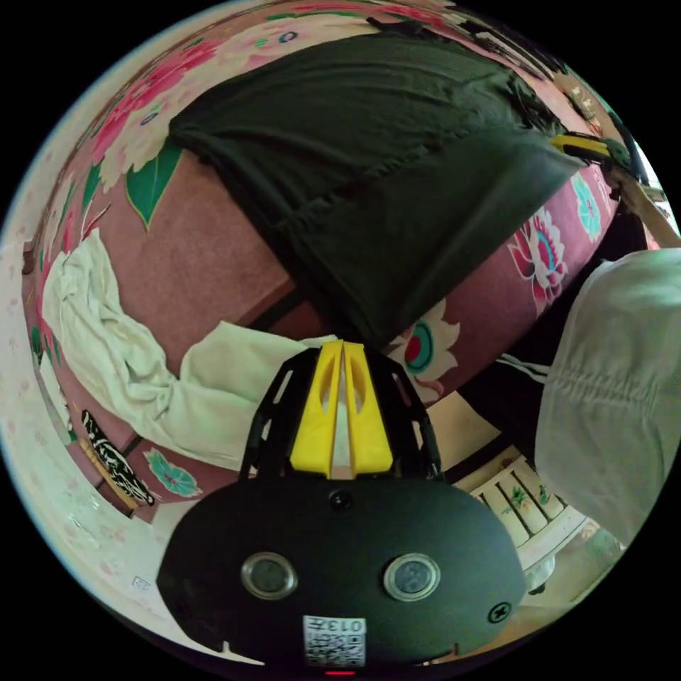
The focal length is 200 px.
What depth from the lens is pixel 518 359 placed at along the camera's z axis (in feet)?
0.651

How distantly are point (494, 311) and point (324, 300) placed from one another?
0.184 m

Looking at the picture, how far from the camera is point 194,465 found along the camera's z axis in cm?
24.3

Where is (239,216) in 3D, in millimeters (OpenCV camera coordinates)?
(-99, -123, 151)

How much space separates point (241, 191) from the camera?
0.142 metres

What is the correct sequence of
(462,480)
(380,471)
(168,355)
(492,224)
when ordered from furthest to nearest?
(462,480) > (168,355) > (492,224) > (380,471)

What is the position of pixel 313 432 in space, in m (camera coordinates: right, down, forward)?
(-0.012, 0.032, 0.071)

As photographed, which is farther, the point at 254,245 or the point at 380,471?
the point at 254,245

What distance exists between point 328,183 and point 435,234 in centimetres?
10.8

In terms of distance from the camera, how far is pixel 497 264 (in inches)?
6.59

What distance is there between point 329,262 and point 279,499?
6.47 inches

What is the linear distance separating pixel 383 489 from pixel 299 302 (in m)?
0.159

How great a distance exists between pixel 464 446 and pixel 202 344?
1.428m

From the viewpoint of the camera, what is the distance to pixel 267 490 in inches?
1.84

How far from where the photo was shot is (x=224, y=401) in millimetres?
159

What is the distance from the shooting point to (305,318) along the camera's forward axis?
0.587ft

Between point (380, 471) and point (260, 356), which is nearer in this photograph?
point (380, 471)

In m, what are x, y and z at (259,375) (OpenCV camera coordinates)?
(-0.072, 0.025, 0.161)

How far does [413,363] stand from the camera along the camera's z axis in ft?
0.636

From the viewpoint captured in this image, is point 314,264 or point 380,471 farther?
point 314,264

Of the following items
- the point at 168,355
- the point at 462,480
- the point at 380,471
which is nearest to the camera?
the point at 380,471

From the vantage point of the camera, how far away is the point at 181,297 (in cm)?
17.0
